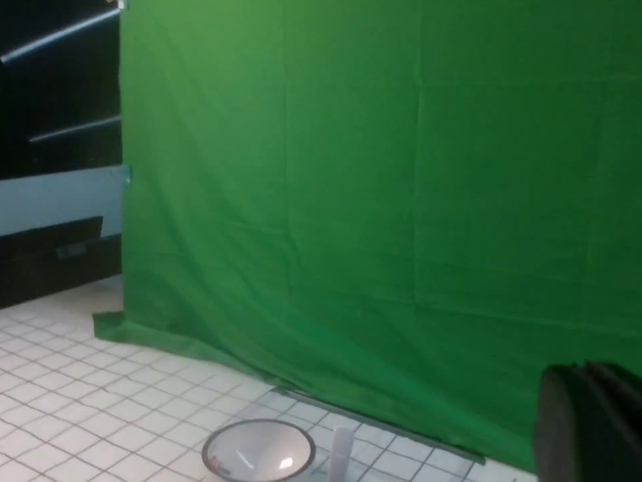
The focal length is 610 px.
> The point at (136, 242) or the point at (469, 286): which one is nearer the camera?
The point at (469, 286) is nearer the lens.
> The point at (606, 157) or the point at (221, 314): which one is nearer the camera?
The point at (606, 157) is nearer the lens.
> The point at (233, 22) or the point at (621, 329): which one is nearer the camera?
The point at (621, 329) is nearer the lens.
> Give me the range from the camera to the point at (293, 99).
Somewhere near 77.4 centimeters.
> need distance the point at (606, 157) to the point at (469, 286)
Close to 20.1 centimeters.
